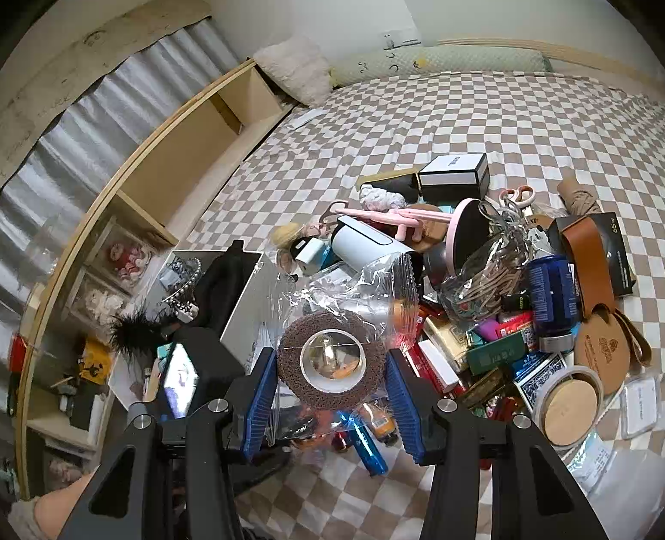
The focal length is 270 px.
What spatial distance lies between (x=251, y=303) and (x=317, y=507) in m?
0.277

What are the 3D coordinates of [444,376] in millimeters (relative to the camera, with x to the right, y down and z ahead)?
(117, 110, 244)

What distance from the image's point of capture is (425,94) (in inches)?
25.89

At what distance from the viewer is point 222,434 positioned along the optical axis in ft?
0.201

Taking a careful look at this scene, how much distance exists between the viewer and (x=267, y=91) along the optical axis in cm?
86.3

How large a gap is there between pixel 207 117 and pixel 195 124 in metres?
0.073

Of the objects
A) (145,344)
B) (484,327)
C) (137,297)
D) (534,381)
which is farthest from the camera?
(137,297)

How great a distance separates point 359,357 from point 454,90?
2.804 ft

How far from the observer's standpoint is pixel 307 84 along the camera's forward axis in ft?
2.766

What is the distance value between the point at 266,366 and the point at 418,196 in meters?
0.410

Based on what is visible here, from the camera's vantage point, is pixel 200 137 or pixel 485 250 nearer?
pixel 485 250

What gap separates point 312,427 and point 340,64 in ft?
3.969

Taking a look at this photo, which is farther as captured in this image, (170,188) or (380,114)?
(170,188)

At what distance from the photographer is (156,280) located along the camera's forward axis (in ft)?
1.424

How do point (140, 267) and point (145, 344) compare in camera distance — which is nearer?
point (145, 344)

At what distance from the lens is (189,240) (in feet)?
2.229

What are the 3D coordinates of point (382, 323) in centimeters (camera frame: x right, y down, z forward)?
(2.2, 2.3, 11.3)

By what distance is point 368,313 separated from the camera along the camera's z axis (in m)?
0.115

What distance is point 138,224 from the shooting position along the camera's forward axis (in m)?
0.595

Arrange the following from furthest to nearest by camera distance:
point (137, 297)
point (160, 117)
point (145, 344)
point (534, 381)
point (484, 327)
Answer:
point (160, 117)
point (137, 297)
point (145, 344)
point (484, 327)
point (534, 381)

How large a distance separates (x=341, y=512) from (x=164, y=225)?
3.189 ft

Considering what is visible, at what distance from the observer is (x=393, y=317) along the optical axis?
11.6 cm

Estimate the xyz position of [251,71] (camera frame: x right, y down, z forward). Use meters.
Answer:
(-0.306, -0.769, 0.776)
